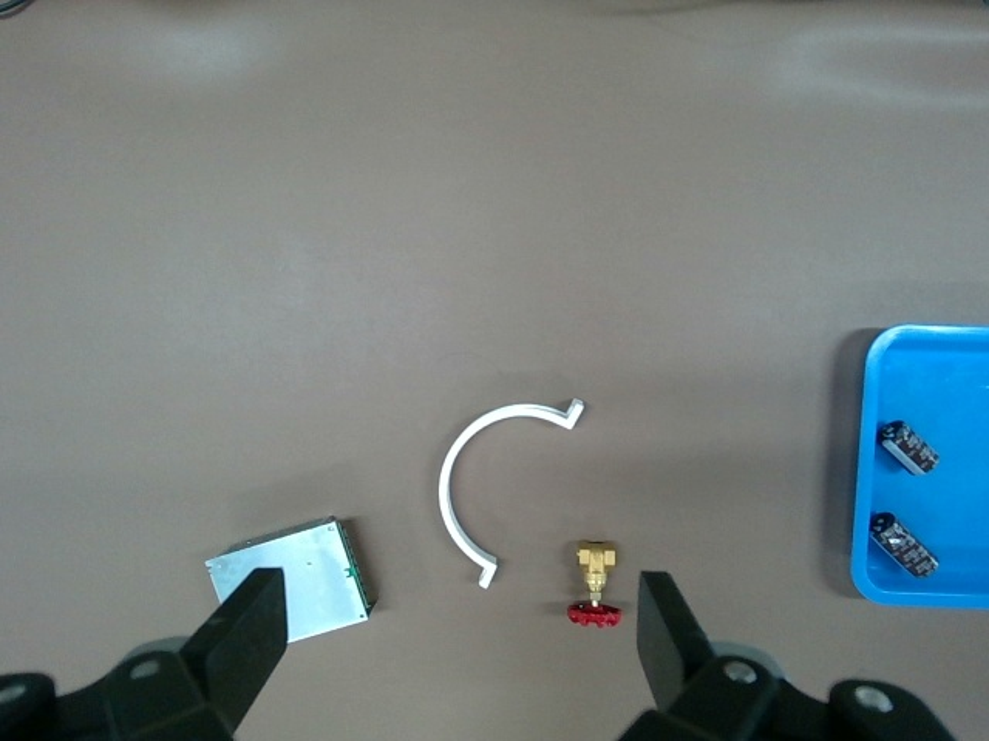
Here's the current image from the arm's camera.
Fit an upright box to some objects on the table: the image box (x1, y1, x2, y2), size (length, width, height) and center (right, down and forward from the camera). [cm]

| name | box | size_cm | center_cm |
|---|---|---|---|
| brass valve | [576, 540, 617, 607] | [5.4, 3.5, 2.7] | [10.1, 18.8, 57.1] |

